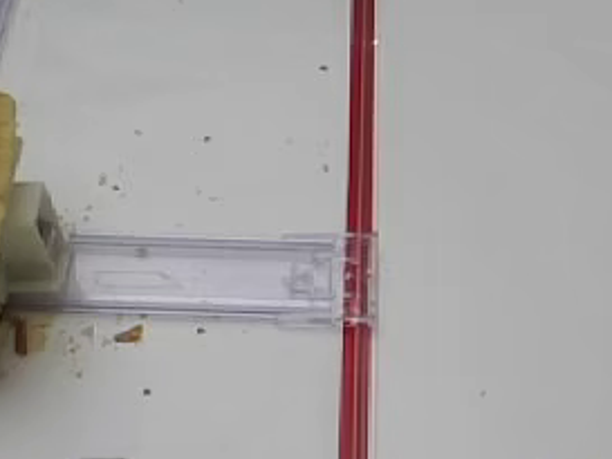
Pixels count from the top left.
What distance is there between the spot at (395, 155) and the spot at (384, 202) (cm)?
Around 2.5 cm.
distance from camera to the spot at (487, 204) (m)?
Around 0.422 m.
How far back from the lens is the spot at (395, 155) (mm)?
Around 439 mm.
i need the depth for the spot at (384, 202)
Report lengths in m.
Around 0.424 m.
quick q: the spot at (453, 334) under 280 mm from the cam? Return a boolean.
False
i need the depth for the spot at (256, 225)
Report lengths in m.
Around 0.417 m.
